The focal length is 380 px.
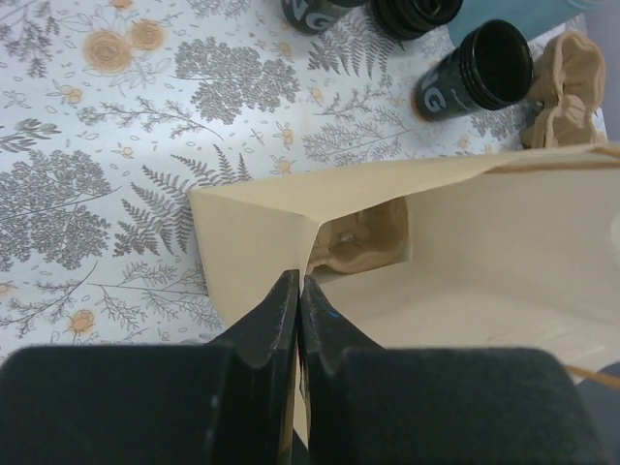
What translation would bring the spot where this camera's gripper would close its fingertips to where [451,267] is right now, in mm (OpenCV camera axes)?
(142, 12, 207)

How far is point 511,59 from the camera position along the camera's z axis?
414 millimetres

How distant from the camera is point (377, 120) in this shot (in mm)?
463

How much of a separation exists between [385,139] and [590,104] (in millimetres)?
321

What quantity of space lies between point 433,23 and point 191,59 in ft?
0.873

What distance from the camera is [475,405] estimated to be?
30mm

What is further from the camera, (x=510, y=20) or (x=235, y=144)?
(x=510, y=20)

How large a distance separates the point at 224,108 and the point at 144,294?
202 millimetres

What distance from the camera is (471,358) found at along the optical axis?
0.108ft

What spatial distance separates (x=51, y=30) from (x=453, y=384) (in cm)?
43.3

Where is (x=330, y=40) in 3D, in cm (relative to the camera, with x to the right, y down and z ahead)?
(3.3, -22.8, 44.1)

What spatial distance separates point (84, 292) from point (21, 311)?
0.050 meters

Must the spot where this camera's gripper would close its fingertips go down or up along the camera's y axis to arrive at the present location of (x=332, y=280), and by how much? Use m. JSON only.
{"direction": "down", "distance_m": 0.028}

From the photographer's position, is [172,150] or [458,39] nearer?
[172,150]

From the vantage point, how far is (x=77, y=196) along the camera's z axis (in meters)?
0.341

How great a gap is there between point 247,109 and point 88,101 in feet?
0.491

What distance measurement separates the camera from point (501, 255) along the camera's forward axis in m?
0.308

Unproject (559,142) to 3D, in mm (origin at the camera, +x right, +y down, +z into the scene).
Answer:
(378, -137, 552)

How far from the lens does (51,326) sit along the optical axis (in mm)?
331

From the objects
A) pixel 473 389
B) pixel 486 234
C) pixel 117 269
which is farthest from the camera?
pixel 117 269

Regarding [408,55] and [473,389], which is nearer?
[473,389]

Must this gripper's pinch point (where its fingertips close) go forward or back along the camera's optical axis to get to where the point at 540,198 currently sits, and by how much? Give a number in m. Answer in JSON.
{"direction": "forward", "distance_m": 0.120}

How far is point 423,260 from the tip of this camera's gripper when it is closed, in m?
0.270

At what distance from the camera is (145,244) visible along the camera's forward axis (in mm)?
362

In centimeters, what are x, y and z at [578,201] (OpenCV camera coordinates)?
(18.3, -2.3, 24.9)

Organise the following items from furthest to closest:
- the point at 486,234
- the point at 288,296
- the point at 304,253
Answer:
the point at 486,234
the point at 304,253
the point at 288,296

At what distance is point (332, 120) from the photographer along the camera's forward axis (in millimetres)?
440
